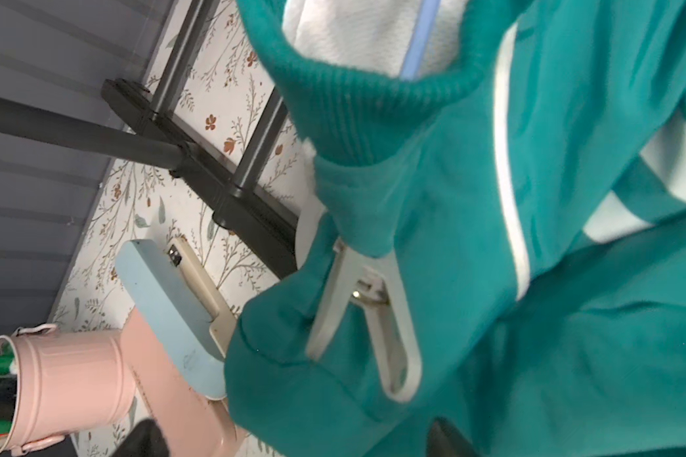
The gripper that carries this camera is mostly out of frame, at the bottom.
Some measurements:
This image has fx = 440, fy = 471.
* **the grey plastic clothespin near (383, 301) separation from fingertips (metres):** 0.046
